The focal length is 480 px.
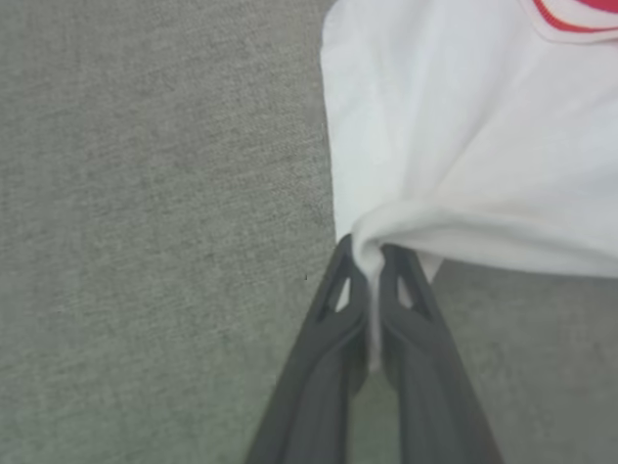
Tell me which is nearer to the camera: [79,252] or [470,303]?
[470,303]

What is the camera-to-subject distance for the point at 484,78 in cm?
12.6

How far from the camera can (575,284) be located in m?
0.119

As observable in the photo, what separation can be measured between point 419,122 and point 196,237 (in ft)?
0.230

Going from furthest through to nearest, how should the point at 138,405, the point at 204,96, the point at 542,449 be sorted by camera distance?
1. the point at 204,96
2. the point at 138,405
3. the point at 542,449

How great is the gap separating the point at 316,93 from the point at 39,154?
8.8 cm

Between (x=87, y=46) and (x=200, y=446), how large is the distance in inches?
5.29

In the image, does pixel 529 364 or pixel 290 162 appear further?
pixel 290 162

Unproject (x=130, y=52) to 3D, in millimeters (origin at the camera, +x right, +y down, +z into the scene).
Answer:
(-59, -60, 168)

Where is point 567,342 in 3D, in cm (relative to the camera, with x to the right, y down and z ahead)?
(6.8, 2.9, 11.7)

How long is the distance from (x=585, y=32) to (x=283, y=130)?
96 millimetres

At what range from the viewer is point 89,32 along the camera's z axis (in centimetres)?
17.6

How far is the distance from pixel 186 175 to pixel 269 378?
0.063 metres

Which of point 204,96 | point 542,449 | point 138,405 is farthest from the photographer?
point 204,96

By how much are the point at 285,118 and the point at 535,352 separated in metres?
0.098

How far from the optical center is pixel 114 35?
0.172 m

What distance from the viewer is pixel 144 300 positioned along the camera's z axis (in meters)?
0.141

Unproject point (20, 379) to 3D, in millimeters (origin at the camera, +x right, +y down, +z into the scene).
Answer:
(-76, 39, 143)

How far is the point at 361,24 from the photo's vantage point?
0.471ft

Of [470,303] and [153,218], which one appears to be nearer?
[470,303]

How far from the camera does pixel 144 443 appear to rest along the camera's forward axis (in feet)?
0.432

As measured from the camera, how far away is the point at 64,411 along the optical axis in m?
0.138

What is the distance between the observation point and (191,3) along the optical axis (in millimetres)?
170
